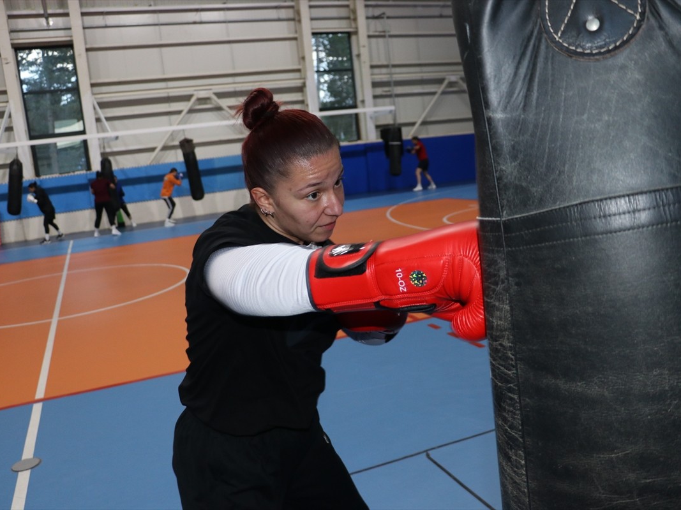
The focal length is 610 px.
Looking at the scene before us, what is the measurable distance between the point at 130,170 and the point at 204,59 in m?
3.61

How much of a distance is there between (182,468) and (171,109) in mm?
15864

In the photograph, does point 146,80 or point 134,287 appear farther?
point 146,80

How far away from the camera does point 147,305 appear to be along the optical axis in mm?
6759

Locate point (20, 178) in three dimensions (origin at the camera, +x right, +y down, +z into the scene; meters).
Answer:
(-7.36, -1.75, 14.10)

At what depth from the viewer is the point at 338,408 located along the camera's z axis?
378 cm

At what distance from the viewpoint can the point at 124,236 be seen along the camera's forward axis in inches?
542

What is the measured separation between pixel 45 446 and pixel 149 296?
3.59 m

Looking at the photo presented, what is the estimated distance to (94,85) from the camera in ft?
50.9

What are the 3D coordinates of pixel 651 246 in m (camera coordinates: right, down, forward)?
(0.38, -0.01, 0.76)

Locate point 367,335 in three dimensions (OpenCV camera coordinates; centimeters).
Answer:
(7, 22, 168)

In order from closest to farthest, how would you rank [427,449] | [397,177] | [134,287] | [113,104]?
1. [427,449]
2. [134,287]
3. [113,104]
4. [397,177]

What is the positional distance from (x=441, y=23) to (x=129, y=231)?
1156 centimetres

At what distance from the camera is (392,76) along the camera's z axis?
60.9ft

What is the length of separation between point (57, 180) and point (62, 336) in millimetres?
10629

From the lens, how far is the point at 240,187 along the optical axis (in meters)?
16.9

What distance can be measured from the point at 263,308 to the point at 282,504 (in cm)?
76

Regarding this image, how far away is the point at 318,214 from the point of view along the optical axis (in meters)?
1.54

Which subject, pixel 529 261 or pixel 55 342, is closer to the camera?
pixel 529 261

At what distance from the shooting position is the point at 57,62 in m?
15.5

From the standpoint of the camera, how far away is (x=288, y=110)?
1.59m

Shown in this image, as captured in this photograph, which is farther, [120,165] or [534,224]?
[120,165]

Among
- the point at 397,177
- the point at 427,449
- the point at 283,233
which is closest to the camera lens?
the point at 283,233
